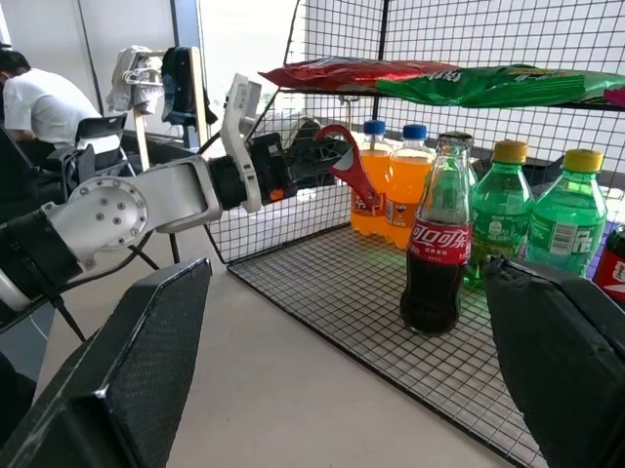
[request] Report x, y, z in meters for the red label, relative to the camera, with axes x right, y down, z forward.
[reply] (0.104, 0.009, 0.319)
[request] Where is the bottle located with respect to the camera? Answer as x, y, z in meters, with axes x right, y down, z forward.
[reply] (0.229, -0.009, 0.339)
